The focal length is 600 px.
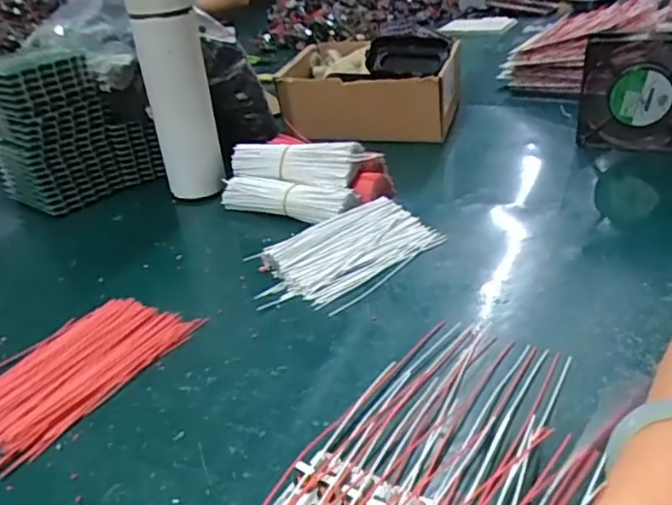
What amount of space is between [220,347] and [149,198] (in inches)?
11.97

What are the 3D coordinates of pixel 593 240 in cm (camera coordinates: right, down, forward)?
(22.1, -1.0, 51.1)

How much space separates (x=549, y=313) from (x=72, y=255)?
43.7 cm

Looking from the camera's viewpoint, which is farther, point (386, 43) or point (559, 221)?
point (386, 43)

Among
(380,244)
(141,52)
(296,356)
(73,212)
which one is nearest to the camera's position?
(296,356)

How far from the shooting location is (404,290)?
0.48 m

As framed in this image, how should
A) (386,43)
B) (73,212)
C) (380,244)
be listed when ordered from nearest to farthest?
1. (380,244)
2. (73,212)
3. (386,43)

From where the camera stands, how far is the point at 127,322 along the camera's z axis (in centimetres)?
45.6

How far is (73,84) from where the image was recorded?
0.63 metres

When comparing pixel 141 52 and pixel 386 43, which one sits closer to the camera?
pixel 141 52

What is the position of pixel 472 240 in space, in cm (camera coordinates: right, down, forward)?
(12.3, -1.1, 53.8)

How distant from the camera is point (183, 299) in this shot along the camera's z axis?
1.578 ft

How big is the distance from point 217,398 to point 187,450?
0.05 m

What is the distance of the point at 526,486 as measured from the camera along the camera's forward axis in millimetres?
302

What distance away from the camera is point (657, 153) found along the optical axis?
2.139 feet

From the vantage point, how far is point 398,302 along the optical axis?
464 mm

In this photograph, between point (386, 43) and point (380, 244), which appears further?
point (386, 43)

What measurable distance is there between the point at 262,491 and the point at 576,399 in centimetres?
19.0

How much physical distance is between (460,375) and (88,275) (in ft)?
1.15

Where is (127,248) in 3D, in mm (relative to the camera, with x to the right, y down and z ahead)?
(-206, -4, 587)

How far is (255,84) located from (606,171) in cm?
43.2

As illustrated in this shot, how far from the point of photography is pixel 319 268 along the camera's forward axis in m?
0.51

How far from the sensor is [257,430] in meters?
0.36
